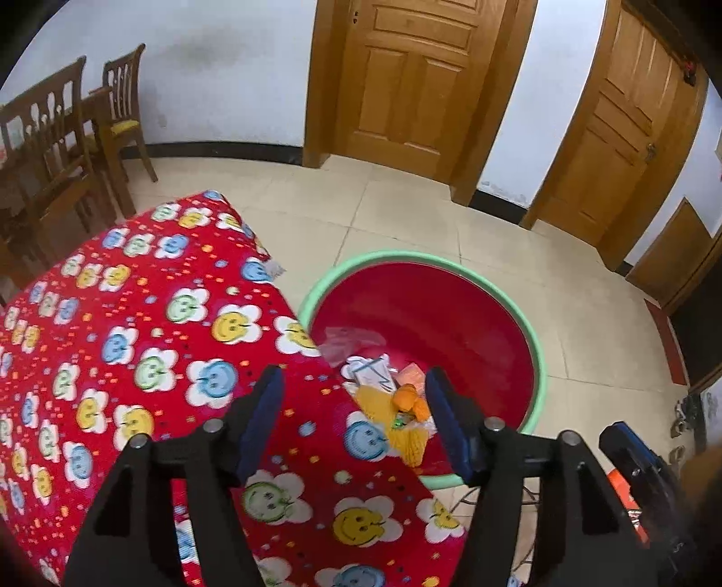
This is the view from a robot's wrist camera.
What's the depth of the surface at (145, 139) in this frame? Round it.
Approximately 54 inches
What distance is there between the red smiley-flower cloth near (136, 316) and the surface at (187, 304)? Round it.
Approximately 2 inches
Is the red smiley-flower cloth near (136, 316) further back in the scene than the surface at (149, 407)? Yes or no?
Yes
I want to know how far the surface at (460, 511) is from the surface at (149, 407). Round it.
Approximately 29 inches
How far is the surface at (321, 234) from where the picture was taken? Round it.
Approximately 44 inches
